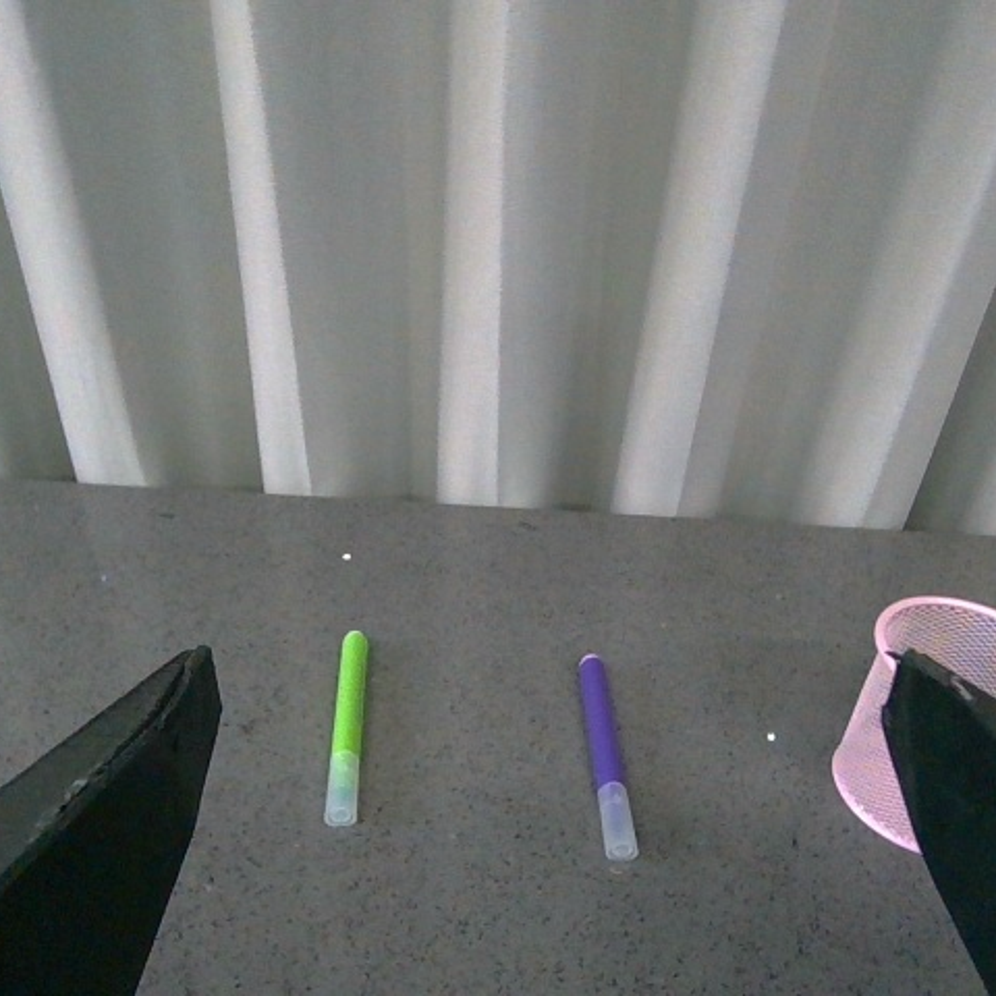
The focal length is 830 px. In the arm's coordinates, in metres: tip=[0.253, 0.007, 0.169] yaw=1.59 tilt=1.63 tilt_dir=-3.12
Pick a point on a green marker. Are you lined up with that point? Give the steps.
Green marker: pixel (347, 716)
Going straight down, the gripper lands: below the picture
Error right in the picture ≈ -0.070 m
Error up in the picture ≈ 0.279 m
Picture right, in the arm's axes = (cos(yaw), sin(yaw)) = (cos(1.59), sin(1.59)) = (-0.019, 1.000)
Picture up, in the arm's axes = (-sin(yaw), cos(yaw)) = (-1.000, -0.019)
Move = error right × picture right + error up × picture up = -0.070 × (-0.019, 1.000) + 0.279 × (-1.000, -0.019) = (-0.278, -0.075) m
Goal = tip + move = (0.253, 0.007) + (-0.278, -0.075) = (-0.025, -0.068) m
Distance to move = √((-0.278)² + (-0.075)²) = 0.288 m
Lined up (within 0.02 m)? 0.288 ≥ 0.02, so no
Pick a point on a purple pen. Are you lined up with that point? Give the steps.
Purple pen: pixel (604, 756)
Going straight down, the gripper lands: below the picture
Error right in the picture ≈ 0.071 m
Error up in the picture ≈ 0.260 m
Picture right, in the arm's axes = (cos(yaw), sin(yaw)) = (cos(1.59), sin(1.59)) = (-0.019, 1.000)
Picture up, in the arm's axes = (-sin(yaw), cos(yaw)) = (-1.000, -0.019)
Move = error right × picture right + error up × picture up = 0.071 × (-0.019, 1.000) + 0.260 × (-1.000, -0.019) = (-0.261, 0.066) m
Goal = tip + move = (0.253, 0.007) + (-0.261, 0.066) = (-0.008, 0.073) m
Distance to move = √((-0.261)² + 0.066²) = 0.269 m
Lined up (within 0.02 m)? 0.269 ≥ 0.02, so no
